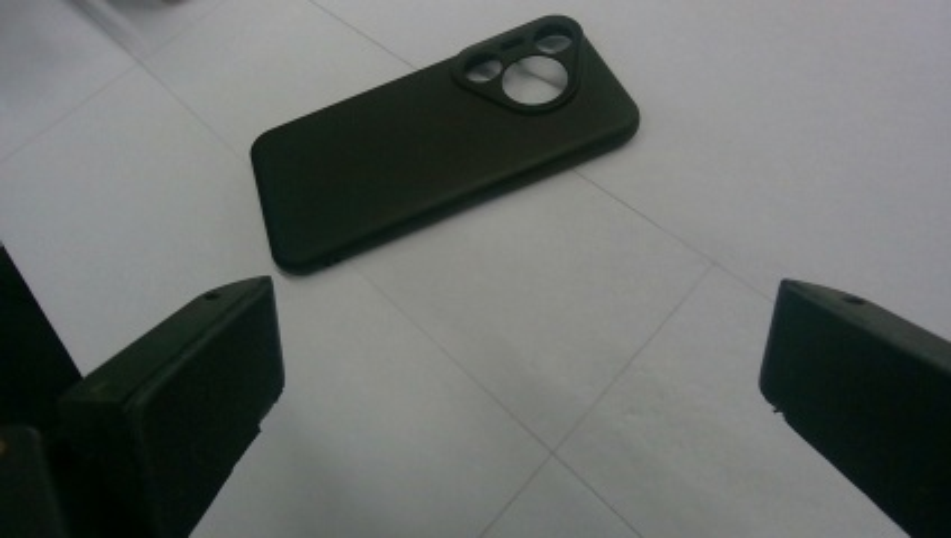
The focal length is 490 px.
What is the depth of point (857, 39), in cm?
21.6
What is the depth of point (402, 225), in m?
0.199
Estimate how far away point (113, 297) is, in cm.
21.3
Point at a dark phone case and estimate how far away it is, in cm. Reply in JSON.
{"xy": [427, 144], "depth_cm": 21.0}
